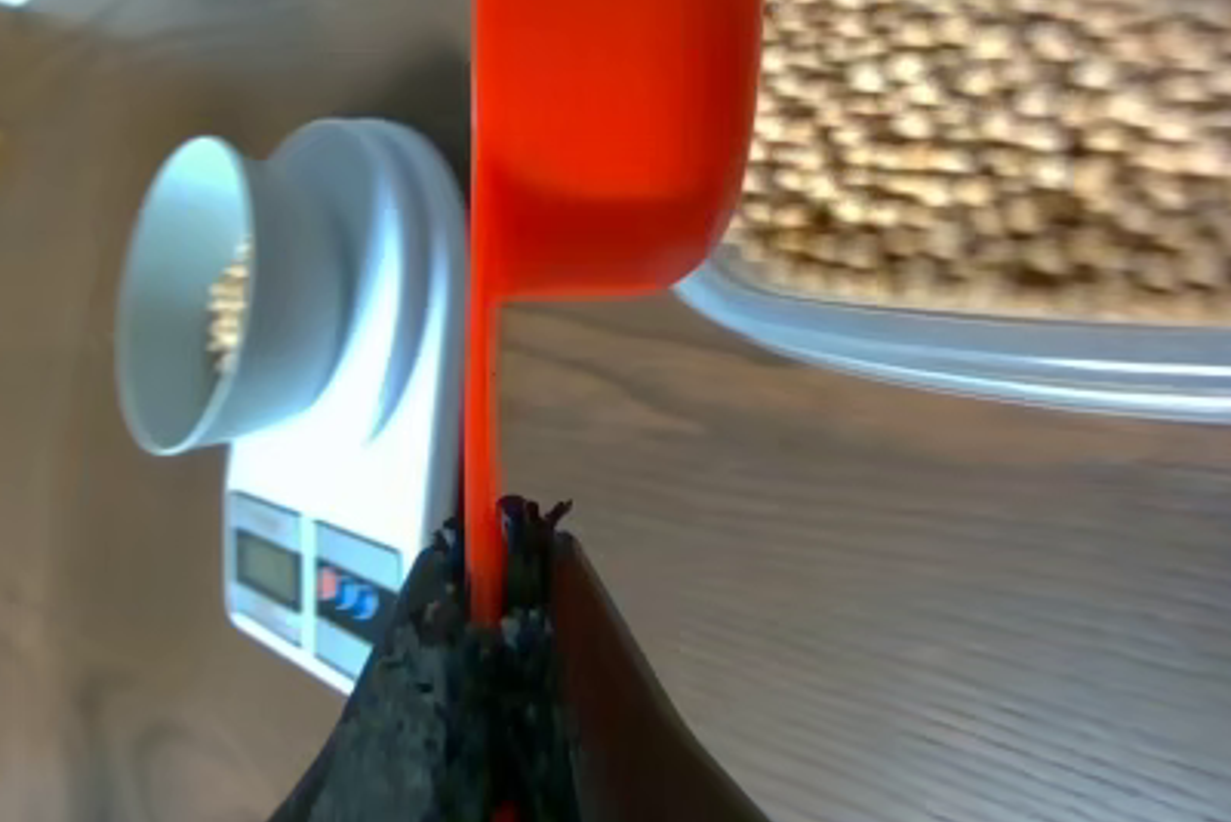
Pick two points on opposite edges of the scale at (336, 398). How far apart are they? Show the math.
Actual size ≈ 21.9 cm
Edges: (277, 651), (299, 131)
Apparent size = √((299 - 277)² + (651 - 131)²) = 520 px
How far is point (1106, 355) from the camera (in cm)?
14.1
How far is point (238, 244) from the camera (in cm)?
43.1
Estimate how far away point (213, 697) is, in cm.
49.4
